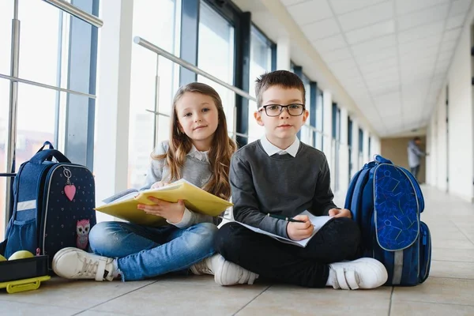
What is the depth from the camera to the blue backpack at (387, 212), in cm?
116.8
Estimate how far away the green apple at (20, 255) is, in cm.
112.5
